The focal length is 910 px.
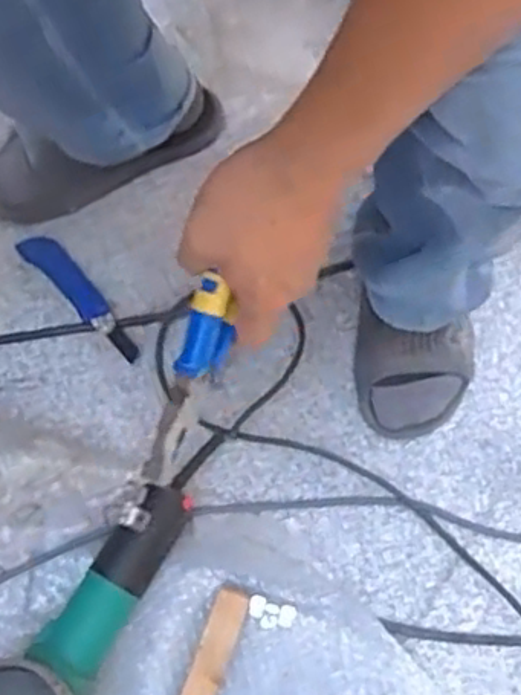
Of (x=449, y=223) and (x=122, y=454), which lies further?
(x=122, y=454)

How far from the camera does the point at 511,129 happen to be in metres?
0.47

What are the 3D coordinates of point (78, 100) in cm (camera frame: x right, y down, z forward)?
(-16.8, -22.7, 85.5)

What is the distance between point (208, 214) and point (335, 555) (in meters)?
0.48

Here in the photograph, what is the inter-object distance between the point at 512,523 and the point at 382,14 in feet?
2.00

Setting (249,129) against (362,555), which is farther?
(249,129)

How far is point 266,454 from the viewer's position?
0.91 meters

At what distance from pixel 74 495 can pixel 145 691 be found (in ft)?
0.64

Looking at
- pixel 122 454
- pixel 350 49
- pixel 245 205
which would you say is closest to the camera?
pixel 350 49

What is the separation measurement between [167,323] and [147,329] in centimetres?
2.2

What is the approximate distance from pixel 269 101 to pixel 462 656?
2.070 ft

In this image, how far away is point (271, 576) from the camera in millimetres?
862

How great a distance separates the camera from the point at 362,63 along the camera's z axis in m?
0.42

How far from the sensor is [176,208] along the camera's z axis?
1.01m

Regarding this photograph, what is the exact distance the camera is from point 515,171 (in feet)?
1.58

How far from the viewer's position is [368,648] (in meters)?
0.83

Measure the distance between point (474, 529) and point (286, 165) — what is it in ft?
1.75

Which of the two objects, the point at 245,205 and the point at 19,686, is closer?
the point at 245,205

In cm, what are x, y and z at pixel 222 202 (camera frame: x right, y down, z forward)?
(-2.1, -7.7, 49.5)

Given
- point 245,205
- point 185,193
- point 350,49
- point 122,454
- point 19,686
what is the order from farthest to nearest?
point 185,193, point 122,454, point 19,686, point 245,205, point 350,49

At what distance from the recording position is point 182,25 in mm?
1108

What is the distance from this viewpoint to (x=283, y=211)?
19.09 inches

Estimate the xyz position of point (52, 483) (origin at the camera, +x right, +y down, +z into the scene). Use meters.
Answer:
(-0.197, 0.129, 0.851)
